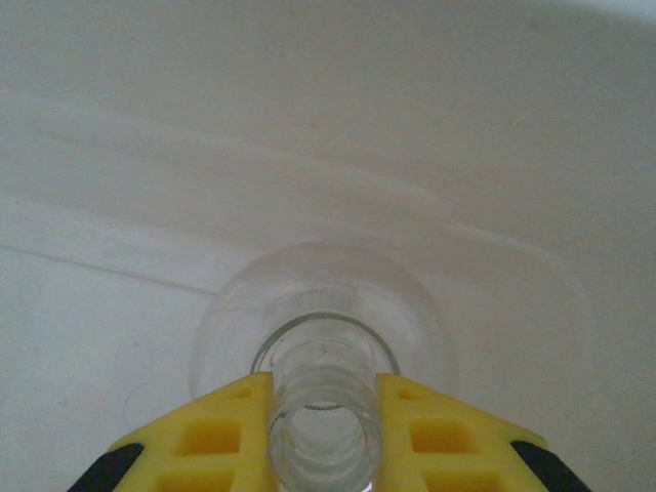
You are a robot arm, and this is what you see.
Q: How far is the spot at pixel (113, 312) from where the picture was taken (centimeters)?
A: approx. 19.3 cm
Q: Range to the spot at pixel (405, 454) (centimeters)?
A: approx. 6.1 cm
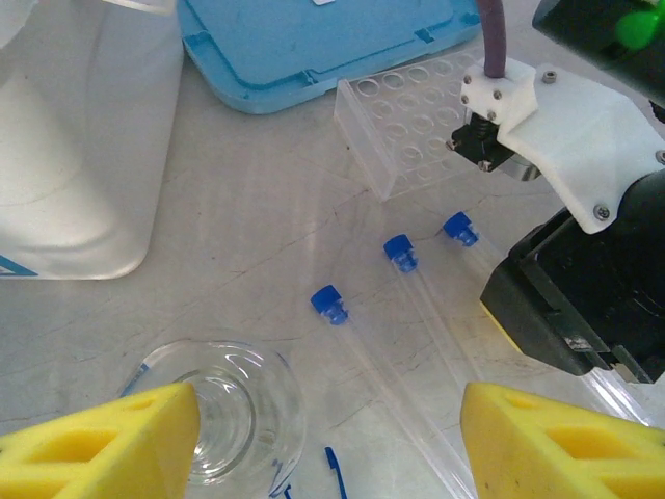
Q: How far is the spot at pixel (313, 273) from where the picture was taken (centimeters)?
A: approx. 24.2 cm
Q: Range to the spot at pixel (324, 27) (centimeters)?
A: approx. 31.9 cm
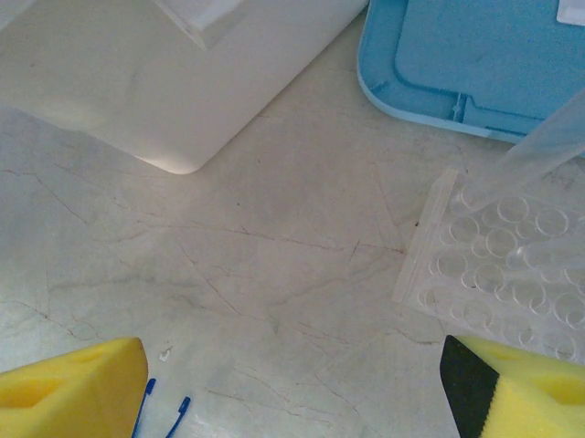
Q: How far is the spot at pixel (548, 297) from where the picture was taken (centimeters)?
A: approx. 19.9 cm
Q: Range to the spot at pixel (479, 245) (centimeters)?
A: approx. 18.2 cm
